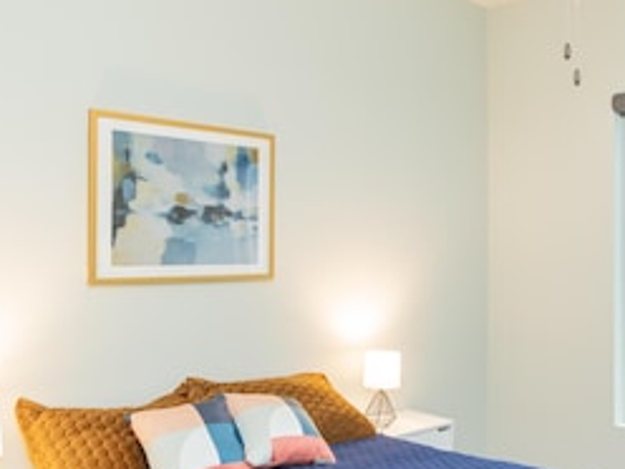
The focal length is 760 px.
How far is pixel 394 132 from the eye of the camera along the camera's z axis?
12.8 feet

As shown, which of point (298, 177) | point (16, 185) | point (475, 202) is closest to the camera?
point (16, 185)

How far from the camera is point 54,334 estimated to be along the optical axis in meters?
2.89

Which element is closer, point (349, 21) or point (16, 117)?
point (16, 117)

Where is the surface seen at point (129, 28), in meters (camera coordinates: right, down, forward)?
(-0.65, -0.77, 3.07)

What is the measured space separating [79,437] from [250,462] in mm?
544

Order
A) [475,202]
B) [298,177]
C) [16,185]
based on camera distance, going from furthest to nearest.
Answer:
[475,202] > [298,177] > [16,185]

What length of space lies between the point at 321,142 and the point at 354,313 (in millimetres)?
832

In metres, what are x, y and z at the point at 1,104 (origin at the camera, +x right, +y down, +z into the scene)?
(-0.98, -0.43, 2.80)

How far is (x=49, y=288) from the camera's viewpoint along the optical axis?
288 cm

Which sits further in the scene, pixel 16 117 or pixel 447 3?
pixel 447 3

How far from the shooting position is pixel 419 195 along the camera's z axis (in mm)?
3989

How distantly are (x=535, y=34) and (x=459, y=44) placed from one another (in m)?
0.43

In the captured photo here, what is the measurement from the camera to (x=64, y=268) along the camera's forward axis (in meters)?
2.92

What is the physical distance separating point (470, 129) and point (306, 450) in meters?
2.18

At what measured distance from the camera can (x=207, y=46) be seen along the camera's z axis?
3.26 meters

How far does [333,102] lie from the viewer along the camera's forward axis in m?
3.66

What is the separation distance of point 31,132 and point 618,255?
2.66m

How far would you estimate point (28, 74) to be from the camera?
2858mm

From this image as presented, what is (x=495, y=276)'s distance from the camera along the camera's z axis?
14.0 feet

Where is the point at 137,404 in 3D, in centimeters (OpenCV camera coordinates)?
(-62, 64, 306)

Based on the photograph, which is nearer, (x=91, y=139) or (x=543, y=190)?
(x=91, y=139)

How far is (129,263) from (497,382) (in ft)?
7.28
